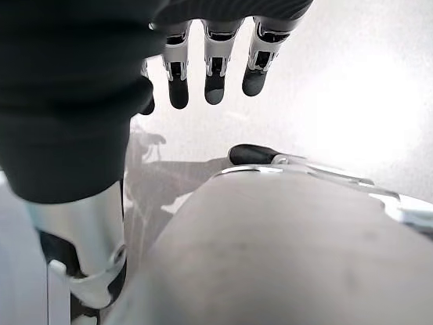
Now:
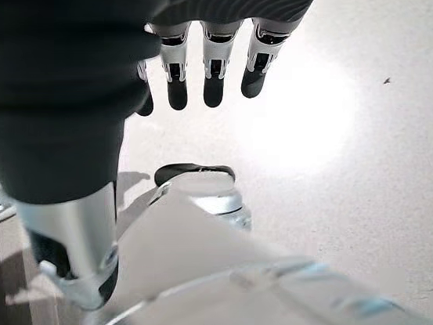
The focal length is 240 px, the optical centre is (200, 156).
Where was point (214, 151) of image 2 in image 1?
[296, 139]
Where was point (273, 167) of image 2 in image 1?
[355, 170]
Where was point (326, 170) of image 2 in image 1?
[413, 187]
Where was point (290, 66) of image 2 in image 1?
[411, 67]
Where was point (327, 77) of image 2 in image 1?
out of view
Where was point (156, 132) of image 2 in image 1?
[242, 107]
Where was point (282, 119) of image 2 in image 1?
[382, 123]
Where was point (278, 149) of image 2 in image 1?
[366, 153]
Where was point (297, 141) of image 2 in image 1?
[391, 150]
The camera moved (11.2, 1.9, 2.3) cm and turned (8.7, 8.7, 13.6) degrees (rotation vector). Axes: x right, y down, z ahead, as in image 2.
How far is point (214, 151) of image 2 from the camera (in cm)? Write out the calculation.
Match in image 1: (296, 139)
Lens distortion: small
Corrected for the turn = (296, 139) rotated by (-8.7, -8.7, -13.6) degrees = (254, 158)
Shift in x = 254 − 214 = 40 px
Pixels from centre = 254 − 200 = 54 px
Depth = (focal length × move right − pixels from centre × move ahead) / shift = (240 × 11.2 − 54 × 2.3) / 40 = (2688 − 124.2) / 40 = 2563.8 / 40 = 64.1 cm
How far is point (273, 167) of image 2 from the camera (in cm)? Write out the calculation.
Match in image 1: (355, 170)
Lens distortion: small
Corrected for the turn = (355, 170) rotated by (-8.7, -8.7, -13.6) degrees = (312, 174)
Shift in x = 312 − 273 = 39 px
Pixels from centre = 312 − 200 = 112 px
Depth = (focal length × move right − pixels from centre × move ahead) / shift = (240 × 11.2 − 112 × 2.3) / 39 = (2688 − 257.6) / 39 = 2430.4 / 39 = 62.3 cm
